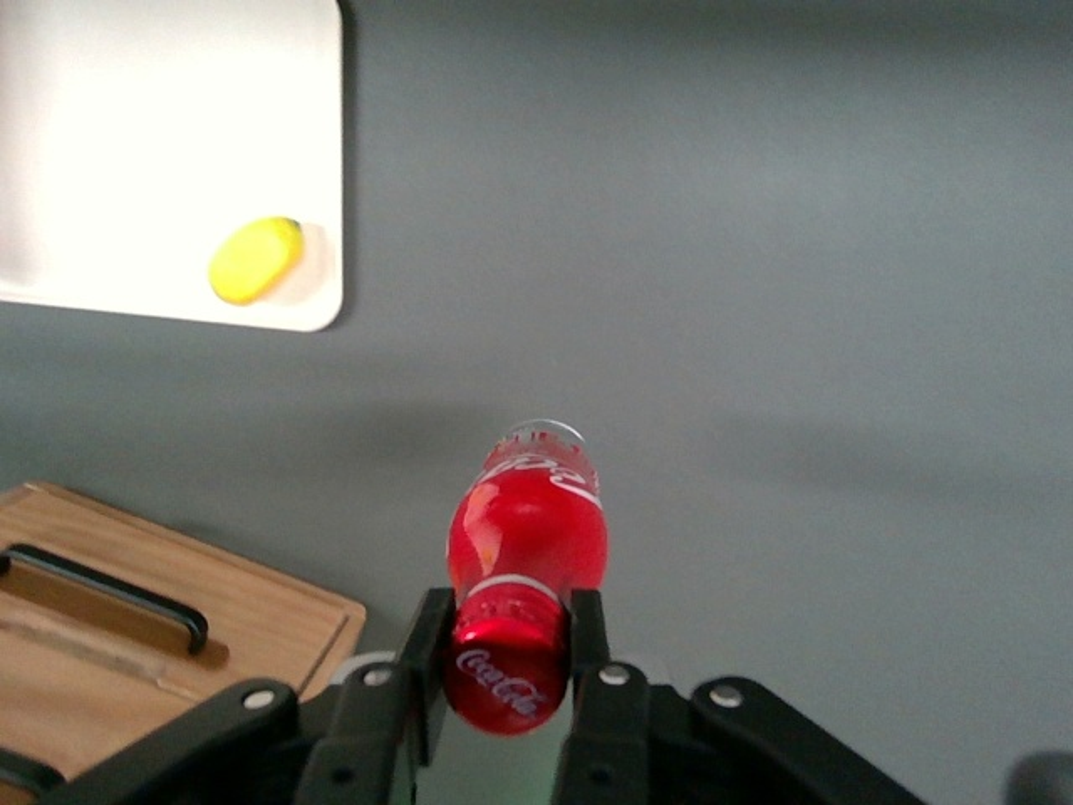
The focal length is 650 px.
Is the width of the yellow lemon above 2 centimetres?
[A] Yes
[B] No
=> A
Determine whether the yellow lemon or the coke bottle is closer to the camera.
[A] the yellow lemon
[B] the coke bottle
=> B
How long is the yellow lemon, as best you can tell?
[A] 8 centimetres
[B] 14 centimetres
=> A
